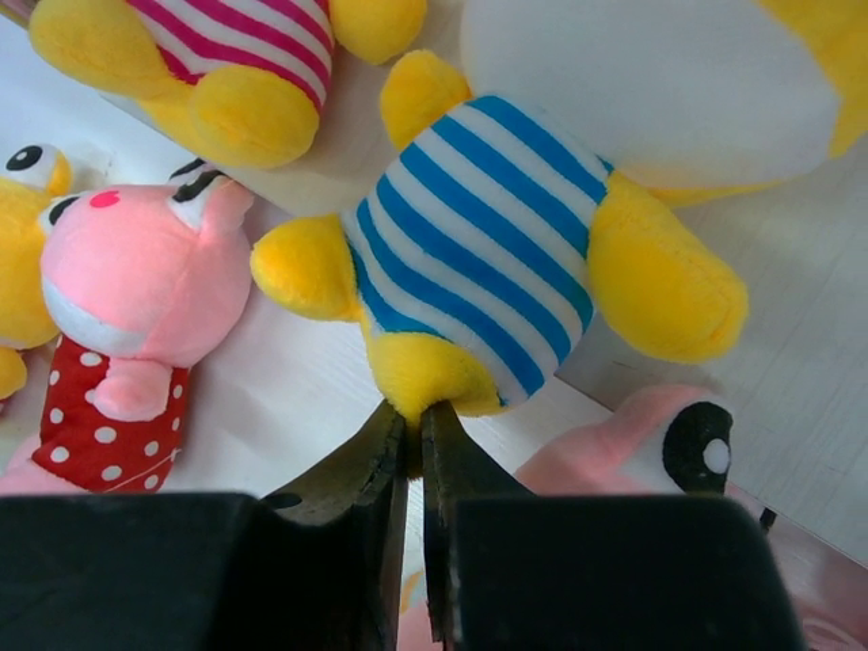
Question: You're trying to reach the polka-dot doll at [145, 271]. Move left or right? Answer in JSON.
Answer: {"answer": "left"}

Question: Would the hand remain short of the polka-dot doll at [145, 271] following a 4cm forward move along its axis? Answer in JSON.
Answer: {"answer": true}

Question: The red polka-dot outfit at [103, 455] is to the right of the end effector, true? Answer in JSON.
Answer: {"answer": false}

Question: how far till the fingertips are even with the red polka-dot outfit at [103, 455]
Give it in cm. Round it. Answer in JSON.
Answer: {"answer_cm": 3}

